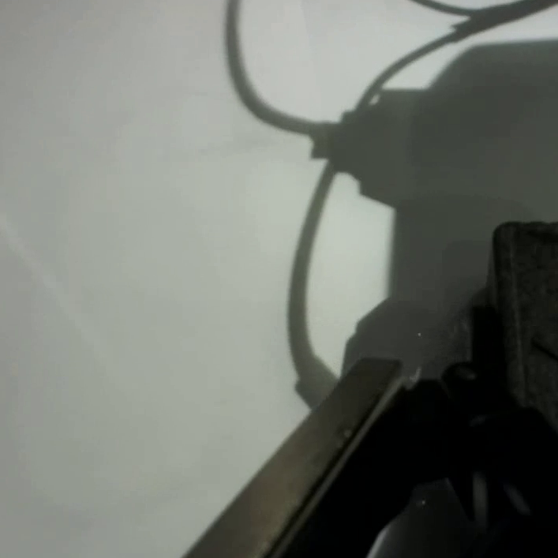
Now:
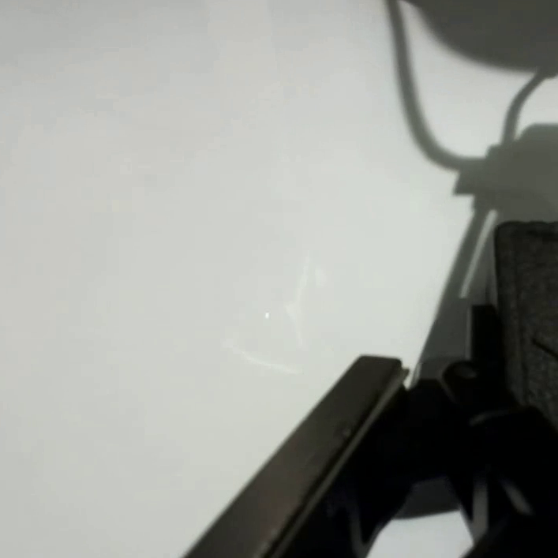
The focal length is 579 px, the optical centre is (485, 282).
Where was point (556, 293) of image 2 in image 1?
moved
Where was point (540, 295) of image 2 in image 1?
moved
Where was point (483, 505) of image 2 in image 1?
on the gripper
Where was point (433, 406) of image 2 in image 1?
on the gripper
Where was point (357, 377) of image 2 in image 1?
on the gripper
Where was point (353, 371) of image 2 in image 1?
on the gripper
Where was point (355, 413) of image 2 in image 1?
on the gripper
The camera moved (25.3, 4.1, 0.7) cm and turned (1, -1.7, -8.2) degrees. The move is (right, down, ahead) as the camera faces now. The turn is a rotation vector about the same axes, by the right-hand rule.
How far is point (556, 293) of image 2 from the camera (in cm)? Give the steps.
Same point in image 1: it moved, so can't triangulate
Estimated depth: about 15.5 cm
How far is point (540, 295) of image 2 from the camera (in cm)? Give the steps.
Same point in image 1: it moved, so can't triangulate
Estimated depth: about 15.4 cm
